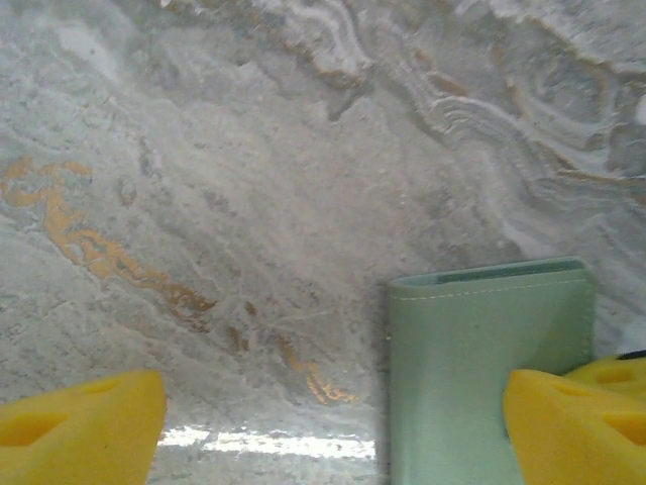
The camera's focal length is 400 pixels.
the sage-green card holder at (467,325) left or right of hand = Right.
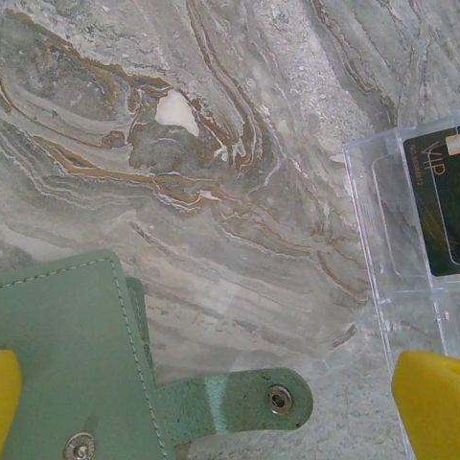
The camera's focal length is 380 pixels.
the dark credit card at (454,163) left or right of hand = Right.
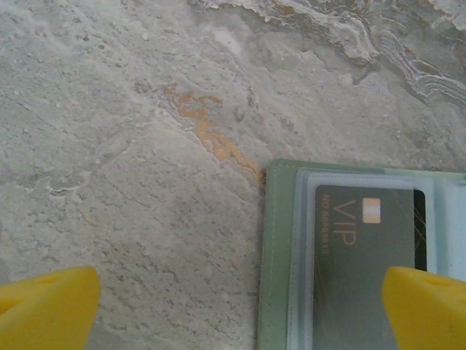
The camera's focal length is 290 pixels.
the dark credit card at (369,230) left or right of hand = Right.
